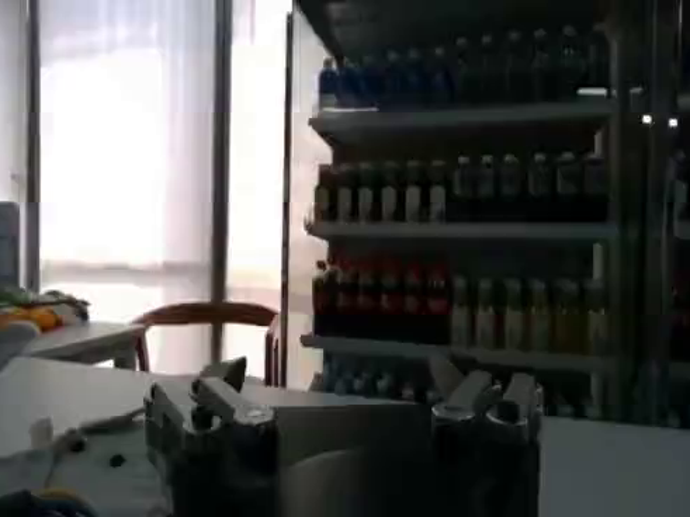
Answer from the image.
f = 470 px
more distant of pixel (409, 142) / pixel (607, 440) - pixel (409, 142)
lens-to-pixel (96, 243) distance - 2.48 m
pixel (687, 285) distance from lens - 1.26 m
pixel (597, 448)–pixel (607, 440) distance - 0.04 m
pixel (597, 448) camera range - 0.54 m
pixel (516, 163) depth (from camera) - 1.38 m
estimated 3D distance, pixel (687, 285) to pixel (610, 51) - 0.68 m
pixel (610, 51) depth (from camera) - 1.33 m
